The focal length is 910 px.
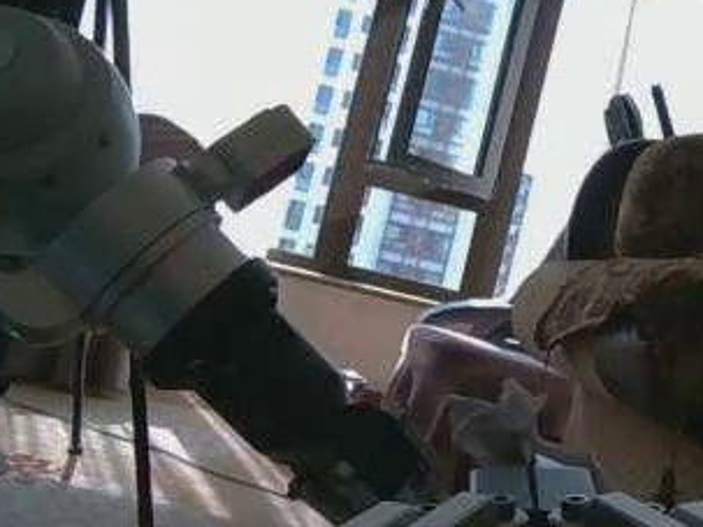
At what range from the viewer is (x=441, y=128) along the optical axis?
3.510 metres

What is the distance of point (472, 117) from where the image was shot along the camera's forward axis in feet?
11.494

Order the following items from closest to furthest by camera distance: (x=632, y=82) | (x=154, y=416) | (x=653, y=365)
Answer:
(x=653, y=365), (x=154, y=416), (x=632, y=82)

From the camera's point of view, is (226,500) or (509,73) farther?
(509,73)

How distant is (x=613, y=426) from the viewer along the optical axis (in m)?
1.266

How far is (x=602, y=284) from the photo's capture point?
1148mm

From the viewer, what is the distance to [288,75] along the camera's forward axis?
3413 mm

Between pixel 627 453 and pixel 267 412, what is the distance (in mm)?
965

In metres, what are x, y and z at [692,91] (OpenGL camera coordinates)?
(1.281, 0.651, -3.284)

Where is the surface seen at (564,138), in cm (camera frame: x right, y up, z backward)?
(82.3, 48.5, -343.5)

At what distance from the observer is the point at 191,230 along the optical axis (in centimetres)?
37.0

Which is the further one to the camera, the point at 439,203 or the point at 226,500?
the point at 439,203

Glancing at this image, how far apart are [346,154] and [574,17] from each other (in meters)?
1.012

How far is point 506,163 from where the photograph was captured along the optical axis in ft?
11.357

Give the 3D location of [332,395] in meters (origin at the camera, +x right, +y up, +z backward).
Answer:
(-0.007, -0.054, -0.373)

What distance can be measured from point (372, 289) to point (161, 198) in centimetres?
308.3

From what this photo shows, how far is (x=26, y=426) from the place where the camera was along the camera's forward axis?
85.93 inches

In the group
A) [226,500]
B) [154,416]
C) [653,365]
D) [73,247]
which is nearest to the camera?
[73,247]

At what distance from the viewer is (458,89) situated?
350.5 centimetres

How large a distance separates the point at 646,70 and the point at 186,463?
2204 mm

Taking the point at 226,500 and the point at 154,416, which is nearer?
the point at 226,500

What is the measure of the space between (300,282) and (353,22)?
99.5cm

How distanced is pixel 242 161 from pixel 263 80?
3095mm
